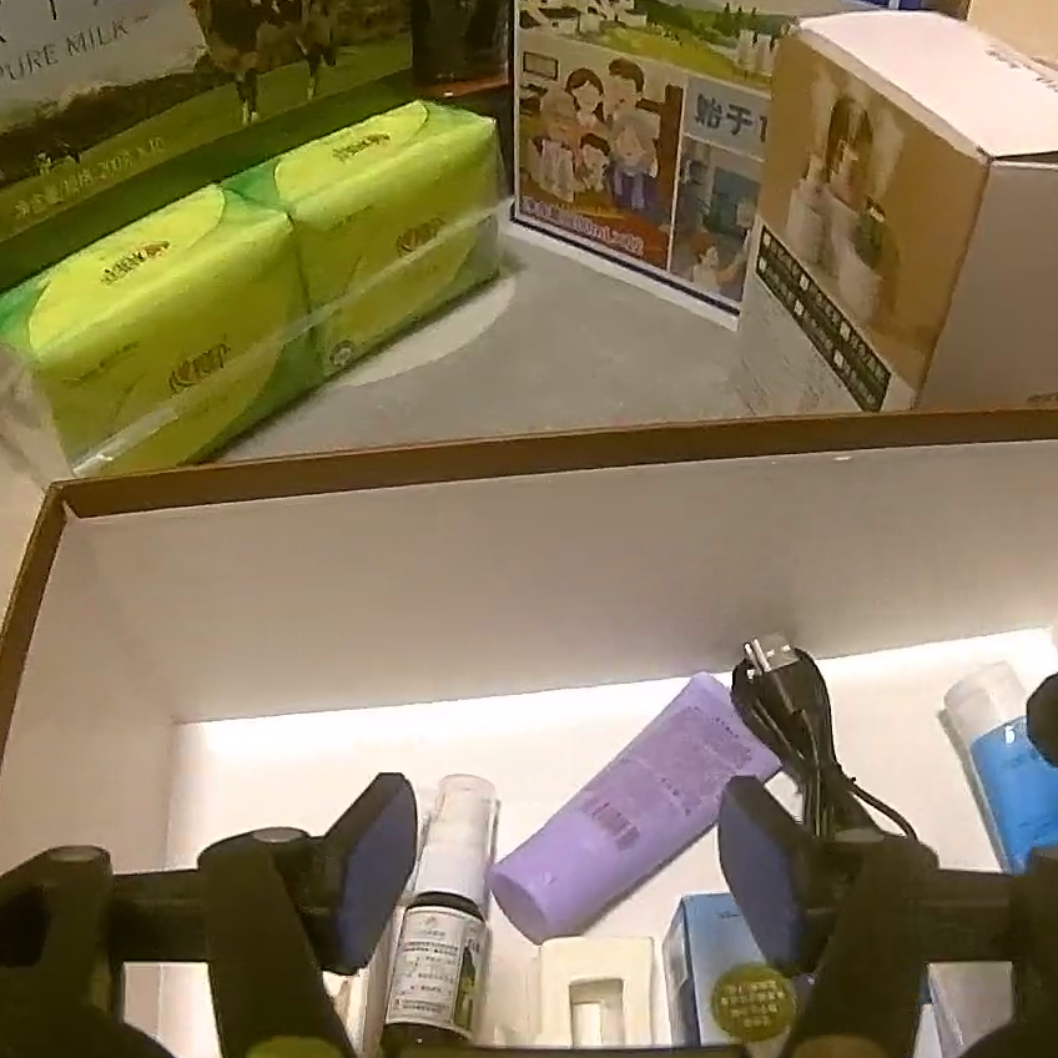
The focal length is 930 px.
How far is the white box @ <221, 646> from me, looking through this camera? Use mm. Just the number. 276
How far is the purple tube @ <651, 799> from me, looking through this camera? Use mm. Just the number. 274
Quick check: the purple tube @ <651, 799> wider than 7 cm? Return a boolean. false
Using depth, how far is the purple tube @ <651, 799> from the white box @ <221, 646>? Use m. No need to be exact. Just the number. 0.14
